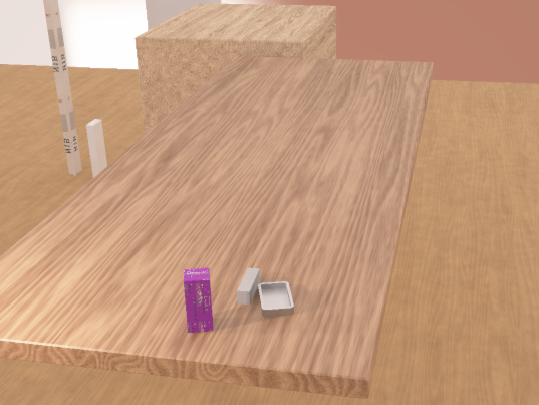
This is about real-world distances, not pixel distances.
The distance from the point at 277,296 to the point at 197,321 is 13 centimeters.
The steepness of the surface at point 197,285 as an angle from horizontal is 89 deg.
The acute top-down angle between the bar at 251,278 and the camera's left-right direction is 79 deg.
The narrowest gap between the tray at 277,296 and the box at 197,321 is 6 centimeters.
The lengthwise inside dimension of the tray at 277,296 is 6 centimeters.
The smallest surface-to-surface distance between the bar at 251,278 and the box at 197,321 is 5 centimeters.
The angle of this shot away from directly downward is 67 deg.
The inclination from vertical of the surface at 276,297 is 90 deg.
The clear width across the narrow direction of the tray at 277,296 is 4 centimeters.
